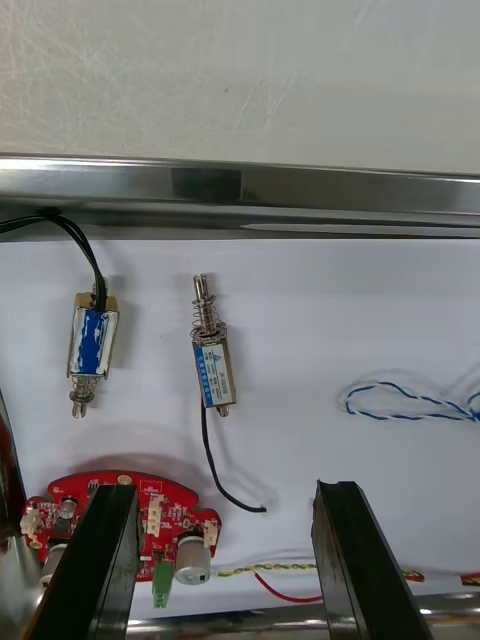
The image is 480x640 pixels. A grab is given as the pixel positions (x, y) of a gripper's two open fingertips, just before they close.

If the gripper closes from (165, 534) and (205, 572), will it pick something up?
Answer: Yes

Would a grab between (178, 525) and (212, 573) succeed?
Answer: Yes

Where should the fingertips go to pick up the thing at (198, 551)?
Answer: [[180, 527], [219, 568]]

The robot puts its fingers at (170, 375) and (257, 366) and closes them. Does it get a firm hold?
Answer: Yes

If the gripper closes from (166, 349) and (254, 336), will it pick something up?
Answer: Yes

